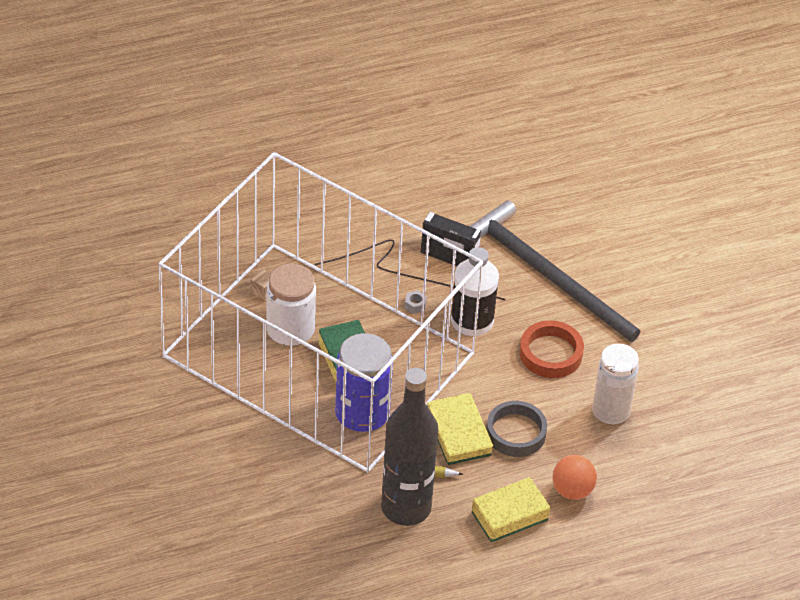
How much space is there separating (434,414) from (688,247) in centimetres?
57.6

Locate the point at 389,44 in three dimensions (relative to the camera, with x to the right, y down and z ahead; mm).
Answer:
(-19, -450, 4474)

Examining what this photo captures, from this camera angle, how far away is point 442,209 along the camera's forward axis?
4.211m

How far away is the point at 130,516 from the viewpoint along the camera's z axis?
3.761 metres

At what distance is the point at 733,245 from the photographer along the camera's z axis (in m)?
4.185

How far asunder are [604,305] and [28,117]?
1.043m

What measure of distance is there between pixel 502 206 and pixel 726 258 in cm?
37.7

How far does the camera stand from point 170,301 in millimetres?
4048

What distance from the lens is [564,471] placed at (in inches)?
148.74

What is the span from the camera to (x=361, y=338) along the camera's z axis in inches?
150.53

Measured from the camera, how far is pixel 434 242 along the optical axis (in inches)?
161.79

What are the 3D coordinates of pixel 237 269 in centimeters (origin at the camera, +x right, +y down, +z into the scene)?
(-26.0, -4.9, 405.6)

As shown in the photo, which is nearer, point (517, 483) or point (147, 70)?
point (517, 483)

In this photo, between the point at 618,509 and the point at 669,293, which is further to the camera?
the point at 669,293

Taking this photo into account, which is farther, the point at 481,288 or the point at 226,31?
the point at 226,31

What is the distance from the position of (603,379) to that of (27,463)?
879 millimetres

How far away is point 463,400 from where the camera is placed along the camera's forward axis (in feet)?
12.816
